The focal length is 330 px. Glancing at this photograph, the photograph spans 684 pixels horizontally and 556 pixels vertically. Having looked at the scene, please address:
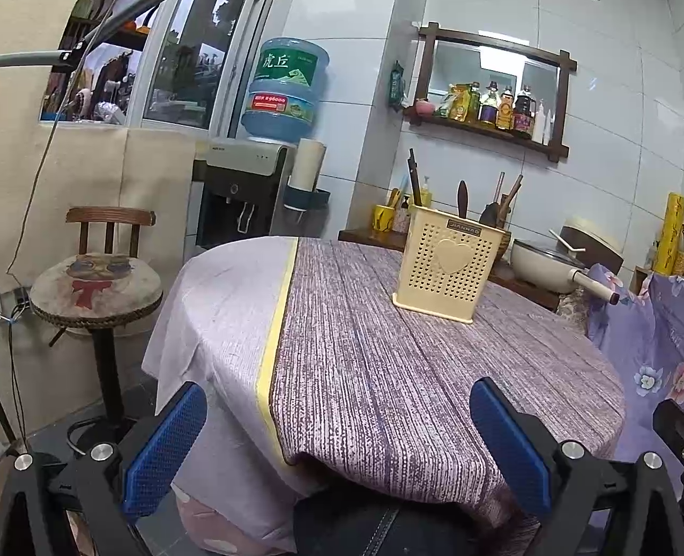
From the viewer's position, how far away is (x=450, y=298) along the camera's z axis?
0.489 metres

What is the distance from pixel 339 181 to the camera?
3.951 ft

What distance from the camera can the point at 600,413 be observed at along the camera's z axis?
0.281m

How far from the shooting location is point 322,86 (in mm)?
1099

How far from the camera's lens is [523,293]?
0.935 metres

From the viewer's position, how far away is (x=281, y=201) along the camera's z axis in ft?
3.461

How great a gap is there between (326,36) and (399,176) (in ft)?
2.402

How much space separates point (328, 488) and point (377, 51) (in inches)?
52.14

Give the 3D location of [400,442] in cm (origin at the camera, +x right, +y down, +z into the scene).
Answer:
(4.3, 11.9, 21.5)

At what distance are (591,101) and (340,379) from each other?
5.479 ft

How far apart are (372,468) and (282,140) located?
43.18 inches

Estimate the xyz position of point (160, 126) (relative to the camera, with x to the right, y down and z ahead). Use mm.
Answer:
(-615, -524, 913)

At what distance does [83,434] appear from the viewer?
686 millimetres

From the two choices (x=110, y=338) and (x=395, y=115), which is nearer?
(x=110, y=338)

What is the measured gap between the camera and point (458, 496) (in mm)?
191

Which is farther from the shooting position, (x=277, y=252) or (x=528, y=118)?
(x=528, y=118)

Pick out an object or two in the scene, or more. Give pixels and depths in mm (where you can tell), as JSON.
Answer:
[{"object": "table", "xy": [391, 358], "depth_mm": 341}, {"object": "round stool", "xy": [96, 290], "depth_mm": 523}, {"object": "water dispenser", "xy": [252, 197]}]

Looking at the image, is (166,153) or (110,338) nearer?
(110,338)
